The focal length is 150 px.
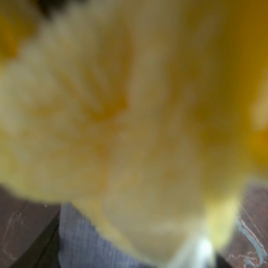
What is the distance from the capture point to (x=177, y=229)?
0.060m

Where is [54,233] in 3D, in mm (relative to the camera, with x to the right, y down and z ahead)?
(-40, 47, 72)

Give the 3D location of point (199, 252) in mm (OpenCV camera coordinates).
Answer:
(29, 50, 71)

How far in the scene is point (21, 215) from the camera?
0.097 meters

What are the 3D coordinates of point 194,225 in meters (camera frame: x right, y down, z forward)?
(0.024, 0.034, 0.062)

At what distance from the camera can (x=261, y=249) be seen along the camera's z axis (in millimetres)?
100

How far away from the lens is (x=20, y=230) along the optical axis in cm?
9.5

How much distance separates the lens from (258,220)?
10.3 cm

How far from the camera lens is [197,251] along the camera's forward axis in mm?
72

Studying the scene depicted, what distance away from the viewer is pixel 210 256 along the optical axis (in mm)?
70

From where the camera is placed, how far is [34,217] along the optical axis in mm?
97

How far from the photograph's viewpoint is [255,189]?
10.6 cm
